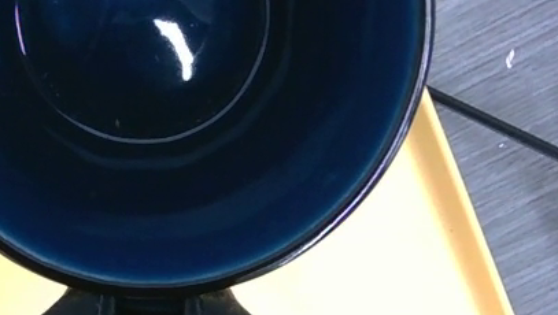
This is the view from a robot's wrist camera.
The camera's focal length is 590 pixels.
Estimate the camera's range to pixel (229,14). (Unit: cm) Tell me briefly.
14.2 centimetres, roughly.
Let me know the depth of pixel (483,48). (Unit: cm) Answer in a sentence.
The camera is 20.4 centimetres from pixel (483,48).
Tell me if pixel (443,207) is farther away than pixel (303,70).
Yes.
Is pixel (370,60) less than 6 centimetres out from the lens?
No.
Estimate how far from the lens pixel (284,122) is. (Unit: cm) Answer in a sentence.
It's about 13.3 centimetres away.
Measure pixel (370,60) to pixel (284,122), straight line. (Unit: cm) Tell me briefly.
About 2.5 centimetres apart.
